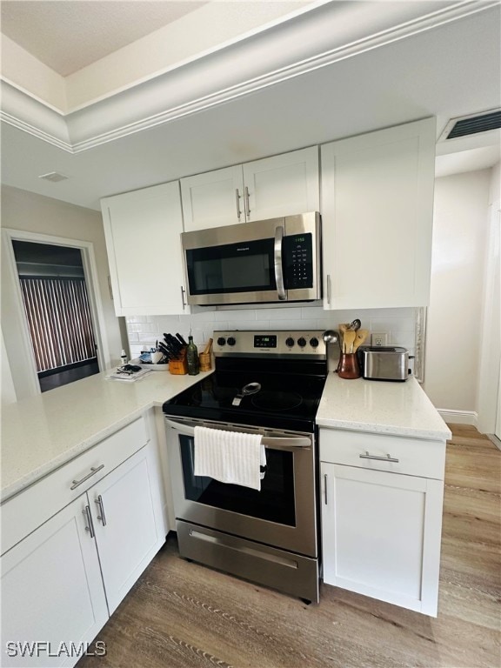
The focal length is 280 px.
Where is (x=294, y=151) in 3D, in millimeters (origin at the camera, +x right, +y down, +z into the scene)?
(230, -955, 1453)

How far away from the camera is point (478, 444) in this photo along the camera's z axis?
2516 mm

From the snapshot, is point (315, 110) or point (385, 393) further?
point (385, 393)

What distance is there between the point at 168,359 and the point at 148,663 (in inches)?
58.8

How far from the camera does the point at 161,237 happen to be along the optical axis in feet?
5.88

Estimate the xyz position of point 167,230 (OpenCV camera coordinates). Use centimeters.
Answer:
(-53, -66, 177)

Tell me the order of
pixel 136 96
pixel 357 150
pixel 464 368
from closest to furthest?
pixel 136 96
pixel 357 150
pixel 464 368

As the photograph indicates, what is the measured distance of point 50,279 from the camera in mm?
5152

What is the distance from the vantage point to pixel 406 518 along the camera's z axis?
1161 millimetres

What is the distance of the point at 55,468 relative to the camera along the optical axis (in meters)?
1.02

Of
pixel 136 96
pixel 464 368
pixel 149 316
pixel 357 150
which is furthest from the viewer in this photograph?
pixel 464 368

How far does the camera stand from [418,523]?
114 cm

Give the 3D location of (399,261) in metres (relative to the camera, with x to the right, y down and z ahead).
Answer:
(0.74, -0.36, 1.37)

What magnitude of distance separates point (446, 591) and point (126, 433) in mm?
1760

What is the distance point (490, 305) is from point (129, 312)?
3.08 meters

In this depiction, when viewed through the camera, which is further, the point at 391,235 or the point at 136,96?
the point at 391,235

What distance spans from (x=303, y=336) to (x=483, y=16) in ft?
4.50

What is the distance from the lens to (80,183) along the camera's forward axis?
5.58 ft

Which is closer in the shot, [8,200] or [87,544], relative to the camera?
[87,544]

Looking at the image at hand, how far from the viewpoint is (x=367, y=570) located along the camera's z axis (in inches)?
49.8

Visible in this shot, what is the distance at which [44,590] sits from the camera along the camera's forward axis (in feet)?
3.18

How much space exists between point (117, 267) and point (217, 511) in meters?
1.68

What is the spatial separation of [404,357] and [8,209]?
343 centimetres
